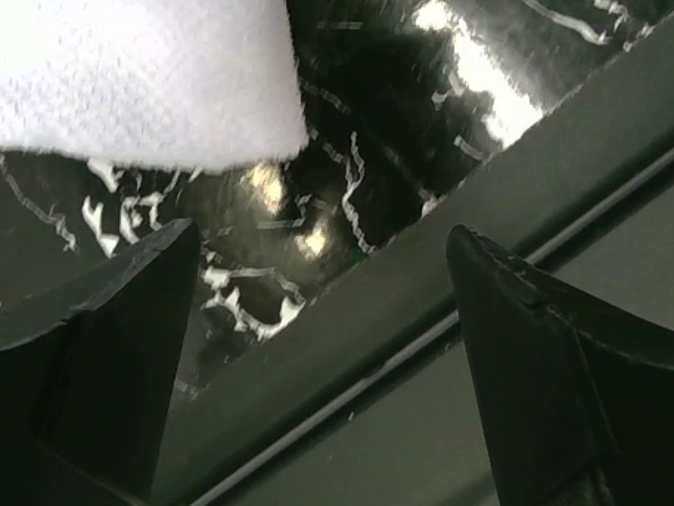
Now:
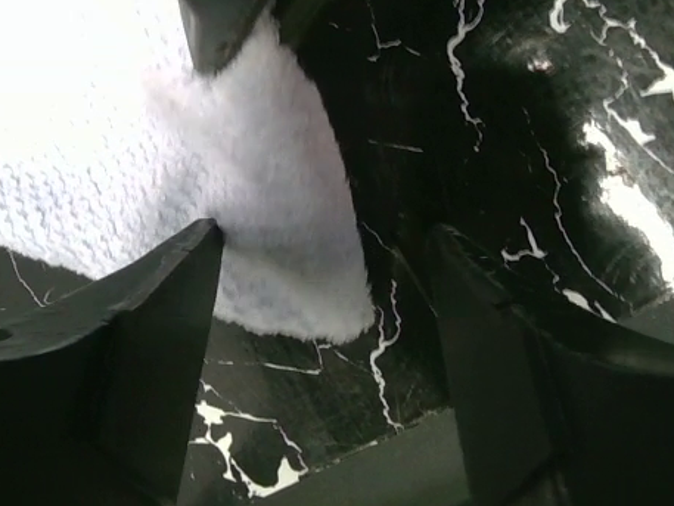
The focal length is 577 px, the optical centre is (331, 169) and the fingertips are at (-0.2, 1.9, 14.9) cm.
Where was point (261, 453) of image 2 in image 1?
[265, 299]
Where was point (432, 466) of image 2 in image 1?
[402, 282]
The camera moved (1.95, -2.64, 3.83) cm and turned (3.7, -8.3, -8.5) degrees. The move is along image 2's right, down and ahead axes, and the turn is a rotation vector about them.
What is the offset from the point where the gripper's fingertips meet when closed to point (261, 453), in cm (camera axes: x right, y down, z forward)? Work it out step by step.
Same point in image 1: (265, 299)
Lens distortion: small
With the camera's turn undone = (265, 299) rotated by (-3.7, 8.3, 8.5) degrees = (327, 332)
Disparity in y = 332 − 453 = -121 px
Pixels from centre = 332 − 169 = 163 px
Depth = (focal length × move down − pixels from centre × move ahead) ÷ disparity = (577 × (-2.64) − 163 × 3.83) ÷ (-121) = (-1523.28 − 624.29) ÷ (-121) = -2147.57 ÷ (-121) = 17.7 cm
Right of the camera = (x − centre x) × depth ÷ focal length = (261 − 331) × 17.7 ÷ 577 = -2.1 cm
Down from the camera = (y − centre y) × depth ÷ focal length = (453 − 169) × 17.7 ÷ 577 = 8.7 cm
Offset = (right, down, depth) − fingertips = (-2.1, 8.7, 17.7) − (-0.2, 1.9, 14.9) = (-1.9, 6.8, 2.8) cm
Is that point where the fingertips would close? no
